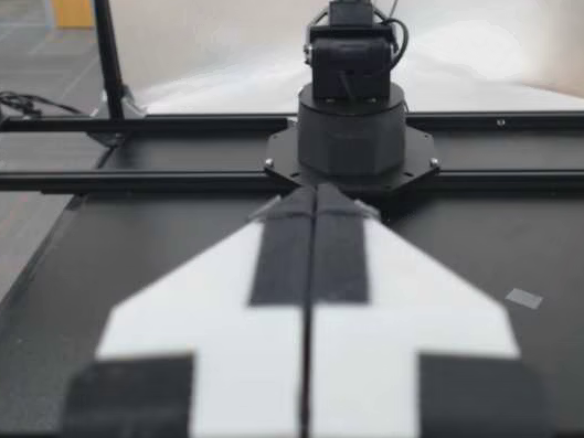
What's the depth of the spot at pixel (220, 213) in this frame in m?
0.775 metres.
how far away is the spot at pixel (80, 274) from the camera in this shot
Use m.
0.682 metres.
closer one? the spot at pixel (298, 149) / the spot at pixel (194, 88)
The spot at pixel (298, 149).
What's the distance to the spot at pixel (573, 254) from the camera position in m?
0.670 metres.
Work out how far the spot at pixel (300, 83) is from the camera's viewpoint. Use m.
1.048 metres.
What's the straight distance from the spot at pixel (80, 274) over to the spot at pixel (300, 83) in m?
0.497 metres.
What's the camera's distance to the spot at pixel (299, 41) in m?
1.024 metres.
